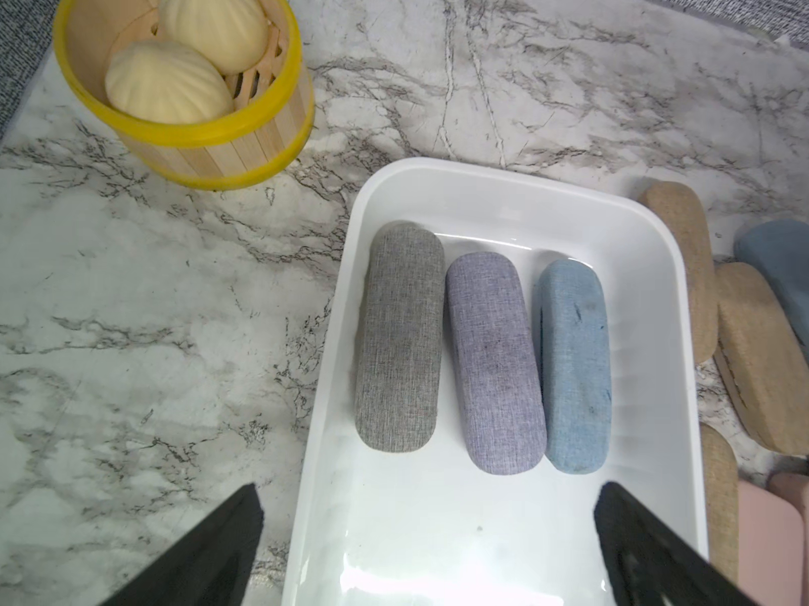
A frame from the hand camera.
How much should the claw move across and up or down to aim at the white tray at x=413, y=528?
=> left: 0.5 cm / down: 16.0 cm
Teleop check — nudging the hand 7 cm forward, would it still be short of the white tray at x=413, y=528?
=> yes
